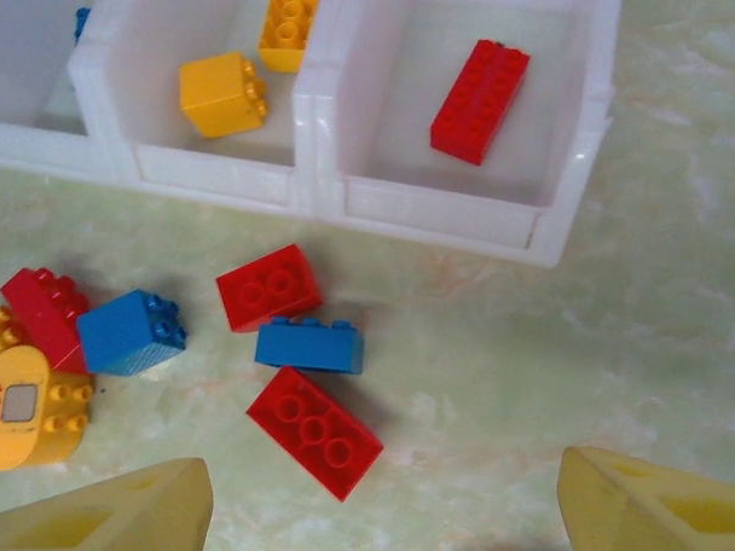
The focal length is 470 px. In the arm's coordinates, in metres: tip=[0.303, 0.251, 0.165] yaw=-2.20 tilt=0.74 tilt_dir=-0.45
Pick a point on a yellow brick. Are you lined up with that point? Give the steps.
Yellow brick: at (221, 90)
Where the gripper would land if lowered straight down: (432, 448)
Offset right in the picture ≈ -0.106 m
Offset up in the picture ≈ 0.198 m
Picture right, in the arm's axes = (cos(yaw), sin(yaw)) = (cos(-2.20), sin(-2.20)) = (-0.589, -0.808)
Picture up, in the arm's axes = (-sin(yaw), cos(yaw)) = (0.808, -0.589)
Move = offset right * picture right + offset up * picture up = -0.106 * (-0.589, -0.808) + 0.198 * (0.808, -0.589) = (0.222, -0.031) m
Target = tip + move = (0.303, 0.251) + (0.222, -0.031) = (0.525, 0.220) m
Distance to move = sqrt(0.222^2 + (-0.031)^2) = 0.224 m
Lined up (within 0.02 m)? 0.224 >= 0.02, so no
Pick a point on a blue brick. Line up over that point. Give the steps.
Blue brick: at (133, 332)
Where the gripper would land if lowered straight down: (432, 448)
Offset right in the picture ≈ -0.149 m
Offset up in the picture ≈ 0.060 m
Picture right, in the arm's axes = (cos(yaw), sin(yaw)) = (cos(-2.20), sin(-2.20)) = (-0.589, -0.808)
Picture up, in the arm's axes = (-sin(yaw), cos(yaw)) = (0.808, -0.589)
Move = offset right * picture right + offset up * picture up = -0.149 * (-0.589, -0.808) + 0.060 * (0.808, -0.589) = (0.136, 0.085) m
Target = tip + move = (0.303, 0.251) + (0.136, 0.085) = (0.439, 0.336) m
Distance to move = sqrt(0.136^2 + 0.085^2) = 0.160 m
Lined up already (within 0.02 m)? 0.160 >= 0.02, so no
